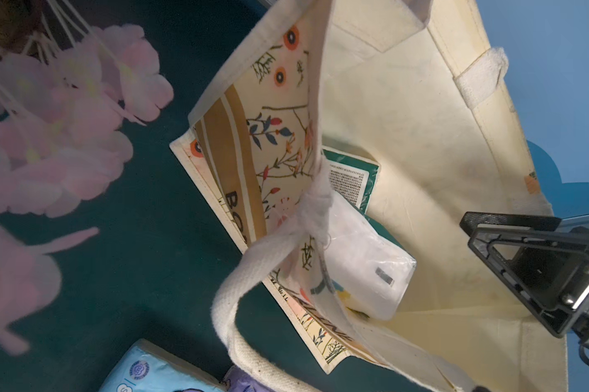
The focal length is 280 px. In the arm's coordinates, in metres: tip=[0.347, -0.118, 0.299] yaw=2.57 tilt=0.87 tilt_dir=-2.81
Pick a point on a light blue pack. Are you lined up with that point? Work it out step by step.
Light blue pack: pixel (150, 372)
Where the gripper would land if lowered straight down: (184, 309)
Gap right in the image ≈ -0.033 m
Gap up in the image ≈ -0.044 m
Image right, in the arm's axes = (cos(yaw), sin(yaw)) = (cos(2.57), sin(2.57)) = (-0.841, 0.541)
Image up, in the arm's axes = (-sin(yaw), cos(yaw)) = (-0.541, -0.841)
Move = gap right * image right + gap up * image up = -0.033 * (-0.841, 0.541) + (-0.044) * (-0.541, -0.841) = (0.052, 0.019) m
Goal = tip + move = (0.347, -0.118) + (0.052, 0.019) = (0.399, -0.099) m
Distance to move = sqrt(0.052^2 + 0.019^2) = 0.055 m
Lined up (within 0.02 m)? 0.055 >= 0.02, so no
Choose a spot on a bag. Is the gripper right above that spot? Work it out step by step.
Bag: pixel (372, 70)
Where the gripper would land if lowered straight down: (184, 309)
Gap right in the image ≈ 0.097 m
Gap up in the image ≈ 0.200 m
Image right, in the arm's axes = (cos(yaw), sin(yaw)) = (cos(2.57), sin(2.57)) = (-0.841, 0.541)
Image up, in the arm's axes = (-sin(yaw), cos(yaw)) = (-0.541, -0.841)
Move = gap right * image right + gap up * image up = 0.097 * (-0.841, 0.541) + 0.200 * (-0.541, -0.841) = (-0.190, -0.116) m
Goal = tip + move = (0.347, -0.118) + (-0.190, -0.116) = (0.157, -0.234) m
Distance to move = sqrt((-0.190)^2 + (-0.116)^2) = 0.223 m
Lined up (within 0.02 m)? 0.223 >= 0.02, so no
